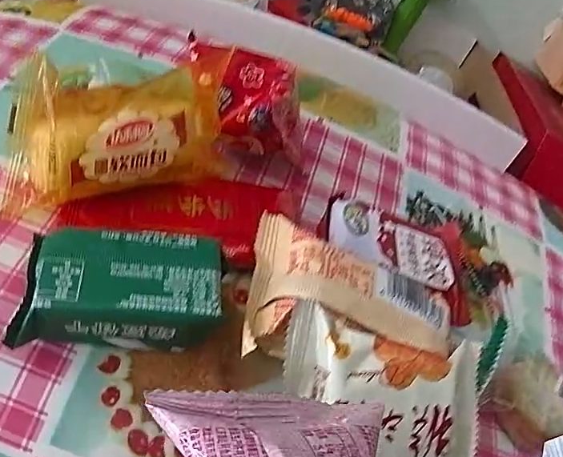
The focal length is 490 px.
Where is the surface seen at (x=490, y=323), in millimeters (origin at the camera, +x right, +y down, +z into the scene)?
(123, 51, 268)

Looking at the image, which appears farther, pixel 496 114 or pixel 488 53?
pixel 488 53

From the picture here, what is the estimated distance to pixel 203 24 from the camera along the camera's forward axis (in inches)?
14.94

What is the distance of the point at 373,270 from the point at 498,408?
0.095 m

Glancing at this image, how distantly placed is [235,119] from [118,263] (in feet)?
0.325

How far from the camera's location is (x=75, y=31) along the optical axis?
0.303 metres

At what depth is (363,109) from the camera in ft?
1.154

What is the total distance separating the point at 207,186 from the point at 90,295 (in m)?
0.097

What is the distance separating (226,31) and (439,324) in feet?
0.962

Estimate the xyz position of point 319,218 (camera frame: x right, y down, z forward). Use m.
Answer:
(0.021, -0.005, 0.269)

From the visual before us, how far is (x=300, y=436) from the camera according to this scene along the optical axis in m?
0.105

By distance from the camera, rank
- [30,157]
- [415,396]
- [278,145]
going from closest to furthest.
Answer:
1. [415,396]
2. [30,157]
3. [278,145]

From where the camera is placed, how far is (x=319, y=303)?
0.578ft

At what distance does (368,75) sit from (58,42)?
235 mm

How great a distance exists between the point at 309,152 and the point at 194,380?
0.546 feet

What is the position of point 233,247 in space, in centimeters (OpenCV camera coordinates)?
(-2.1, 0.8, 21.8)

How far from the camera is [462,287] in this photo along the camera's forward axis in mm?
241

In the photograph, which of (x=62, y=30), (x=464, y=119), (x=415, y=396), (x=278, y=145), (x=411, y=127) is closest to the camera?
(x=415, y=396)

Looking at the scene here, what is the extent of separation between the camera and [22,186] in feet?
0.706

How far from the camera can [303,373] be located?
16.3 centimetres

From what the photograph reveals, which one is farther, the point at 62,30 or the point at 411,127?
the point at 411,127

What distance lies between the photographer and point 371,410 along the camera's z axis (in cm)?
12.3

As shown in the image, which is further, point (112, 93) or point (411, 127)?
point (411, 127)
